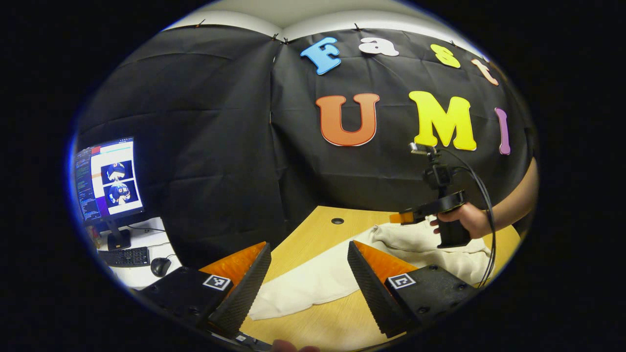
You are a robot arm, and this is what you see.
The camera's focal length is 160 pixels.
does the white garment near (x=313, y=281) sit closer to the lens than the wooden table near (x=313, y=230) does yes
depth of the spot at pixel (x=227, y=81) 54.0 centimetres
Checking: how far is the white garment near (x=313, y=281) from the spot at pixel (x=358, y=131)? 66.1 centimetres
